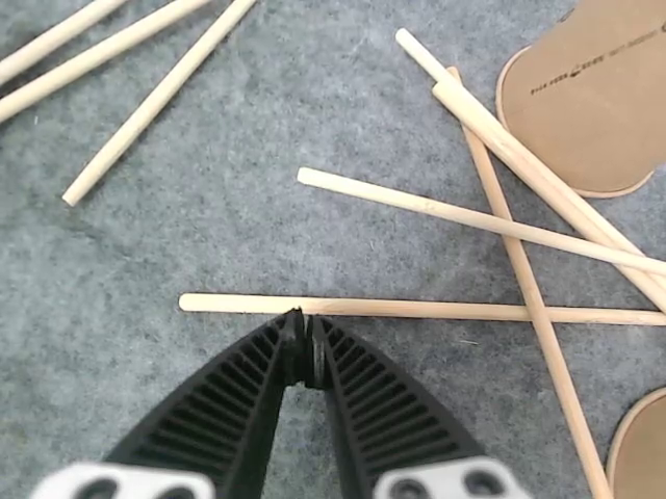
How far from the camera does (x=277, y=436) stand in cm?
14.6

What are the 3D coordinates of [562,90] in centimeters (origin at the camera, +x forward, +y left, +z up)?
(16.2, -7.5, 5.5)

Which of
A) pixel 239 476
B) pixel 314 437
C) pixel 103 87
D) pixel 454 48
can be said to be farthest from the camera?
pixel 454 48

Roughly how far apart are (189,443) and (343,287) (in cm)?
8.7

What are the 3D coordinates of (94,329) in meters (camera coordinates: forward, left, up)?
(0.147, 0.077, -0.025)

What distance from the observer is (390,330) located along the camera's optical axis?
162 mm

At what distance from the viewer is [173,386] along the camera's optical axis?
14.6 cm

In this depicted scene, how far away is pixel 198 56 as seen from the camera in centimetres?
17.5

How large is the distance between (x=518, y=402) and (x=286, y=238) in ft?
0.323

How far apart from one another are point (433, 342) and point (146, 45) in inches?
5.97

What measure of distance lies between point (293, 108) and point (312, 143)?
0.053 ft

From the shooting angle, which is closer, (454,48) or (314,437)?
(314,437)

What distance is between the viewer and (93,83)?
0.169 m

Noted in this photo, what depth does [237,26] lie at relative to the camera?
0.185 meters

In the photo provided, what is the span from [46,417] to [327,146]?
0.127 m

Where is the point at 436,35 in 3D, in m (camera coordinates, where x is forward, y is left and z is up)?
(0.200, -0.040, 0.091)

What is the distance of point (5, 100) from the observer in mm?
158

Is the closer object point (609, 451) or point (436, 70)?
point (609, 451)

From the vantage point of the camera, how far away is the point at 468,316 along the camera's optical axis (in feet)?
0.546

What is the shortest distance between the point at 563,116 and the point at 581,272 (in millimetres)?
59

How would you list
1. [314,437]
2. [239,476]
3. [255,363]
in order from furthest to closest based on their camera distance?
[314,437], [255,363], [239,476]

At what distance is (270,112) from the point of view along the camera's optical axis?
0.584 feet
